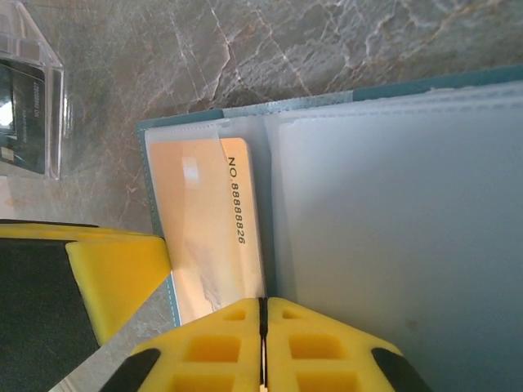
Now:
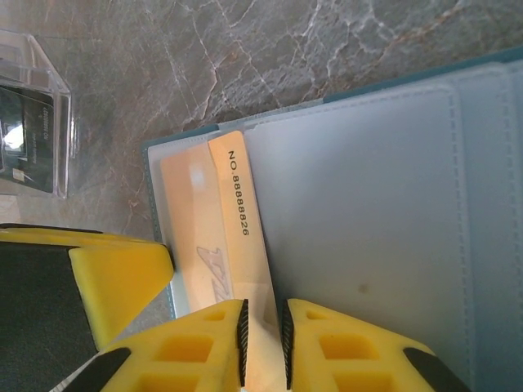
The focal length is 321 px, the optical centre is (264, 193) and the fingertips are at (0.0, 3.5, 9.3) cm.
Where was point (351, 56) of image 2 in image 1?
[398, 31]
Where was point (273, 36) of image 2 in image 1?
[300, 5]
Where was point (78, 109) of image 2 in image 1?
[72, 85]
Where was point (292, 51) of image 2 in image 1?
[324, 23]
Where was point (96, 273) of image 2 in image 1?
[93, 269]
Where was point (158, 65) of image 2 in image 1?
[162, 38]
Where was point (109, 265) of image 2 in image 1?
[107, 259]
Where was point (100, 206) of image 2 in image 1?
[95, 190]
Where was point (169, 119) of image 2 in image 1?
[173, 99]
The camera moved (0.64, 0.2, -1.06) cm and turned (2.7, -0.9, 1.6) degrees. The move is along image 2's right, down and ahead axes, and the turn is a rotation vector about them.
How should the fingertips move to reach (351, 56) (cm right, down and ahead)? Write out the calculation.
In image 1: (398, 31)
Lens distortion: small
Without the rotation = (398, 31) rotated by (-2.7, 0.9, -1.6) degrees = (397, 45)
Shift in x = 397 - 351 = 46 px
Pixels from centre = 397 - 264 = 133 px
Depth = (focal length * move right - pixels from centre * move ahead) / shift = (321 * 0.64 - 133 * (-1.06)) / 46 = (205.44 - (-140.98)) / 46 = 346.42 / 46 = 7.5 cm
Right of the camera = (x - centre x) * depth / focal length = (351 - 264) * 7.5 / 321 = 2.0 cm
Down from the camera = (y - centre y) * depth / focal length = (56 - 193) * 7.5 / 321 = -3.2 cm
From the fingertips = (right, down, depth) - fingertips = (2.0, -3.2, 7.5) - (0.0, 3.5, 9.3) = (2.0, -6.7, -1.8) cm
Between the fingers? no
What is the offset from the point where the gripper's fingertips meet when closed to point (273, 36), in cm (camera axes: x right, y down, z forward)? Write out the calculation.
In image 1: (300, 5)
Lens distortion: small
Without the rotation = (300, 5) rotated by (-2.7, 0.9, -1.6) degrees = (299, 24)
Shift in x = 299 - 273 = 26 px
Pixels from centre = 299 - 264 = 35 px
Depth = (focal length * move right - pixels from centre * move ahead) / shift = (321 * 0.64 - 35 * (-1.06)) / 26 = (205.44 - (-37.1)) / 26 = 242.54 / 26 = 9.3 cm
Right of the camera = (x - centre x) * depth / focal length = (273 - 264) * 9.3 / 321 = 0.3 cm
Down from the camera = (y - centre y) * depth / focal length = (36 - 193) * 9.3 / 321 = -4.5 cm
From the fingertips = (right, down, depth) - fingertips = (0.3, -4.5, 9.3) - (0.0, 3.5, 9.3) = (0.3, -8.0, 0.0) cm
Between the fingers? no
